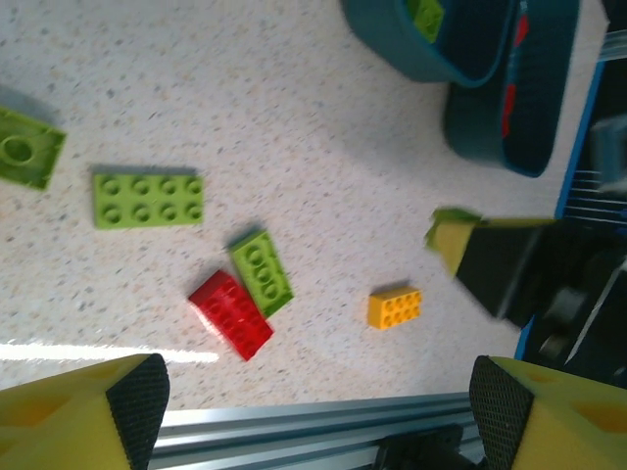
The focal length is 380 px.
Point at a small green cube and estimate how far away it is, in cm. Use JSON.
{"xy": [31, 144], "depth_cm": 17.8}
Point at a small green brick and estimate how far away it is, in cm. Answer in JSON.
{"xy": [129, 201], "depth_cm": 22.0}
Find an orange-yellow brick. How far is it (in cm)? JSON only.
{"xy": [393, 307], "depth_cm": 38.3}
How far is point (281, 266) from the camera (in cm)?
29.5
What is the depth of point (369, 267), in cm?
38.3
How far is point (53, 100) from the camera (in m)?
0.198
